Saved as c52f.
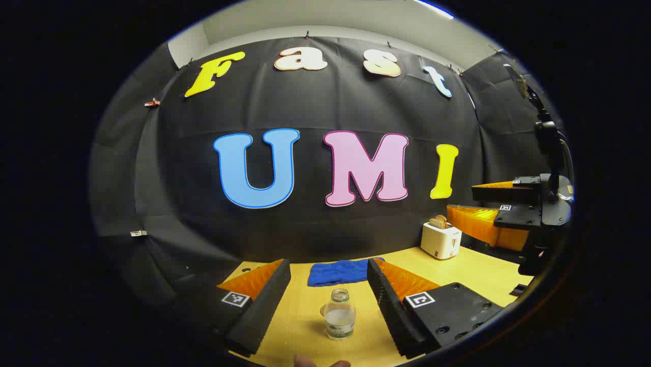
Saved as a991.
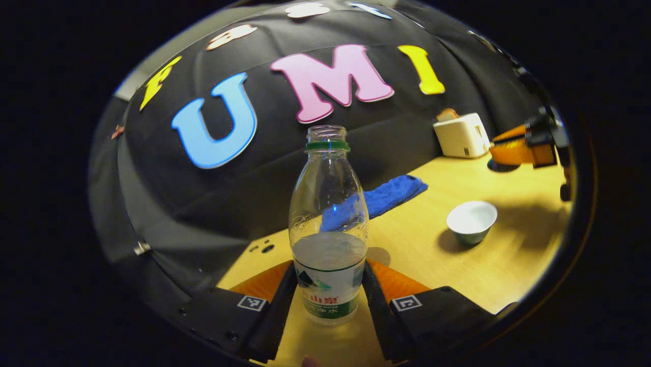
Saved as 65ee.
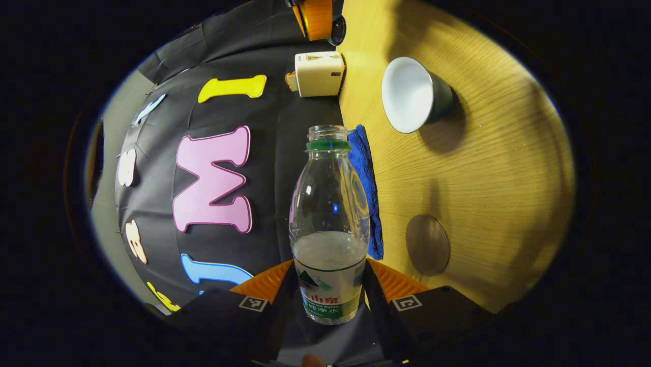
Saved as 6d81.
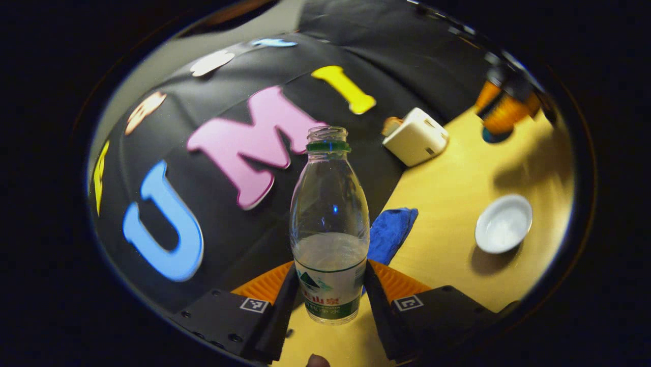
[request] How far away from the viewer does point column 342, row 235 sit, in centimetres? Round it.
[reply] 9cm
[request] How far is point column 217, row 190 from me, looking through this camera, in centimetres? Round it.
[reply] 32cm
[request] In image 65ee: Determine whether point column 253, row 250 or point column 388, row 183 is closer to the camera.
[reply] point column 388, row 183
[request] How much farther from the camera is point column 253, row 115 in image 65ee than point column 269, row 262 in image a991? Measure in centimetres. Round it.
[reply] 6cm
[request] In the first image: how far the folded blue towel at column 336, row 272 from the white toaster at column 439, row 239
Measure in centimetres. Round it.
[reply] 46cm
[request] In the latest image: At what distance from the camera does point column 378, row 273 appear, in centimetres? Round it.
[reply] 10cm
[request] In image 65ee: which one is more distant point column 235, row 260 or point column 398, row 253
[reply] point column 235, row 260
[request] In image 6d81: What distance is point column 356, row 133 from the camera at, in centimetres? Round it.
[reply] 50cm
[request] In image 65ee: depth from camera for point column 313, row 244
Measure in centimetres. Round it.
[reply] 9cm
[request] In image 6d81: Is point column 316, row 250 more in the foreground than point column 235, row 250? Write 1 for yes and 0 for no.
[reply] 1
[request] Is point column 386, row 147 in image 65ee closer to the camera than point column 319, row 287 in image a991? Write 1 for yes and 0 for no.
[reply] 0
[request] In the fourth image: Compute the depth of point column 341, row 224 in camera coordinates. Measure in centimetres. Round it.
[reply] 9cm
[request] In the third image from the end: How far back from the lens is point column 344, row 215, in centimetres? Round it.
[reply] 9cm
